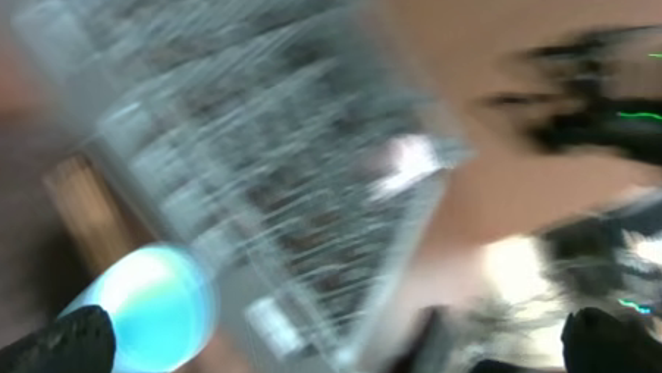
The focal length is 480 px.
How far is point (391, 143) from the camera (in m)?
0.73
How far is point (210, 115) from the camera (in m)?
0.52
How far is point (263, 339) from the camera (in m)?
0.40
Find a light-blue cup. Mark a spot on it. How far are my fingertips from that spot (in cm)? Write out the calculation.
Where the fingertips would meet: at (337, 332), depth ≈ 9.5 cm
Light-blue cup: at (154, 294), depth ≈ 32.7 cm
Forward = object depth - fingertip depth = 32.7 - 9.5 = 23.2 cm
Right of the fingertips ≈ -12.8 cm
Down from the fingertips ≈ 5.7 cm
Total distance = √(forward² + right² + down²) = √(23.2² + (-12.8)² + 5.7²) = 27.1 cm
